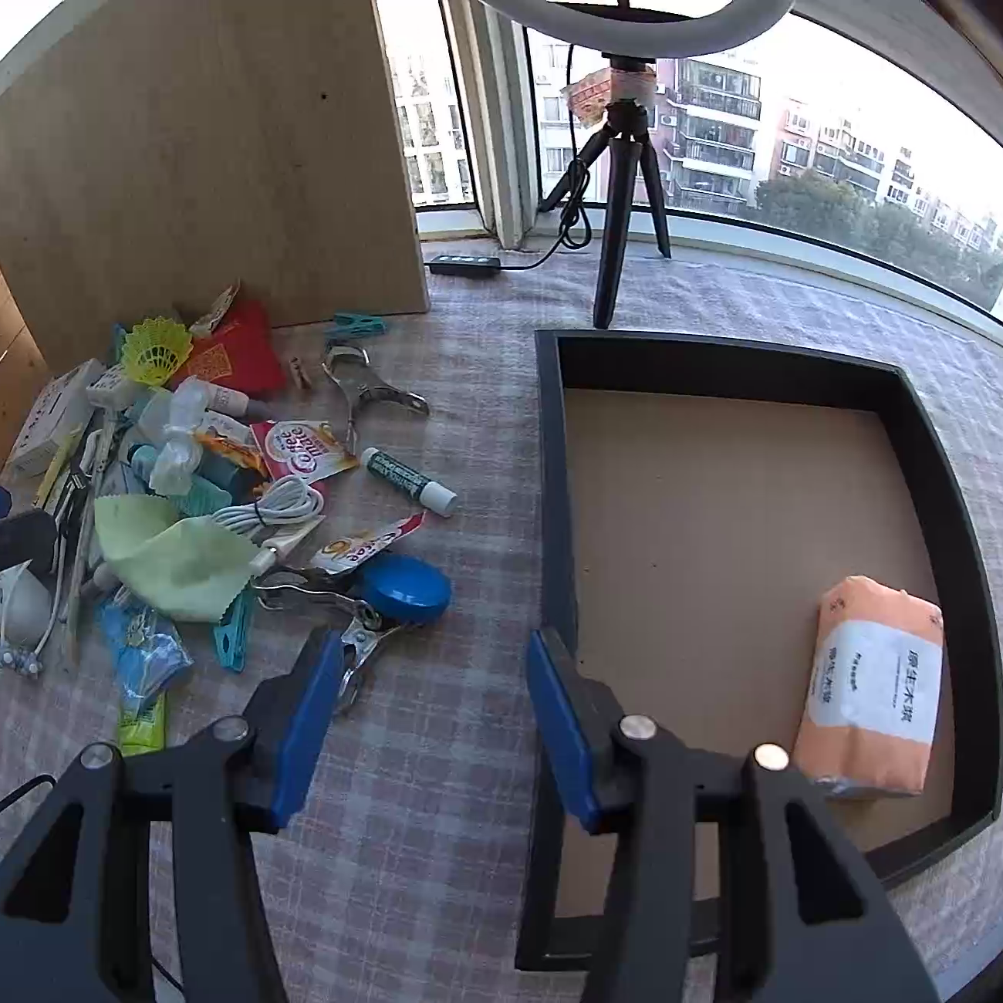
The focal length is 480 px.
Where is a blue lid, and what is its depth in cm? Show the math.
Location: (407, 590)
Opposite edges: (359, 573), (448, 603)
Apparent span = sqrt((448 - 359)**2 + (603 - 573)**2) = 94 px
True span ~ 4.7 cm
Depth = focal length * true span / apparent span = 480 * 4.7 / 94 = 24.0 cm
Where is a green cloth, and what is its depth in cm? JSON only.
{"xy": [184, 565], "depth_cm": 27.4}
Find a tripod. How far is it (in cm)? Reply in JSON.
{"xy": [626, 130], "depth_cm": 24.6}
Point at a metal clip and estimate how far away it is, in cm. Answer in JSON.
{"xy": [347, 363], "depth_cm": 37.0}
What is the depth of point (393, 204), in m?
0.314
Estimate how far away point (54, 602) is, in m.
0.314
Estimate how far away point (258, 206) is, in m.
0.322
